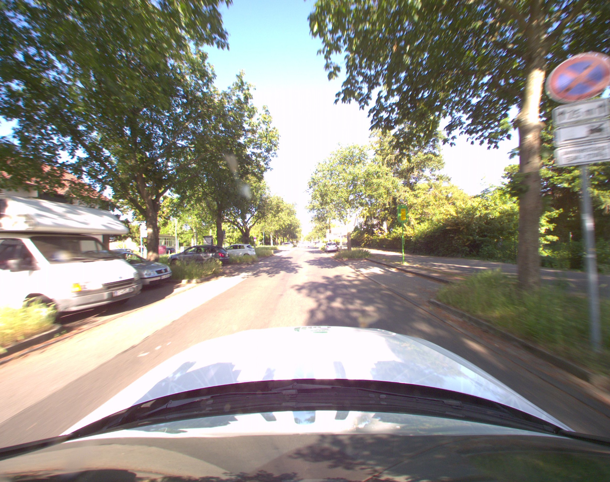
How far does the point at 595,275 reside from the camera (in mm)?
6897

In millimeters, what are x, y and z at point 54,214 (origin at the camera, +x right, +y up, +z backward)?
(-5512, 542, -4930)

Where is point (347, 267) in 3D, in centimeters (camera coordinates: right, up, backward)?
(228, -166, -1380)

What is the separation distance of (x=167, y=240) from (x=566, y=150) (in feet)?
244

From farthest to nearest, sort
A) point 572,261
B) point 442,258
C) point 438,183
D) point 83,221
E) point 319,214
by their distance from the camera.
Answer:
point 319,214 > point 438,183 > point 442,258 > point 572,261 > point 83,221

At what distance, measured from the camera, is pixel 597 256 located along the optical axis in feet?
26.0

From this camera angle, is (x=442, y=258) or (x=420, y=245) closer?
(x=442, y=258)

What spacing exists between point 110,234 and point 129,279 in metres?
1.47

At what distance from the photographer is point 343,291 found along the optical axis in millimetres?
7117

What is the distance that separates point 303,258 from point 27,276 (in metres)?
16.8

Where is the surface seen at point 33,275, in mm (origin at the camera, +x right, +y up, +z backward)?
(-5598, -727, -4638)

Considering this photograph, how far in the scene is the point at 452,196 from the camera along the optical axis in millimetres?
18834

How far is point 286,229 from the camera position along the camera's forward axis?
64.6 metres

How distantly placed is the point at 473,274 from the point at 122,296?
335 inches

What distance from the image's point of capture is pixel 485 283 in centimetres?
480

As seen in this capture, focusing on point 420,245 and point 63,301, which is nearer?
point 63,301

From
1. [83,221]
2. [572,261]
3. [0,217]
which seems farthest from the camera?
[572,261]

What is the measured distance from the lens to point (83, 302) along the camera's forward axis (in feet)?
15.5

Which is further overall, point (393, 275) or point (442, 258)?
point (442, 258)

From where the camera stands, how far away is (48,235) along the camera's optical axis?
5.17 metres

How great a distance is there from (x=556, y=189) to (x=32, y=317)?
82.2 feet

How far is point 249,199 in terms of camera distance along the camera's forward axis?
19.3 m

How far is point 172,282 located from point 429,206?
63.7ft
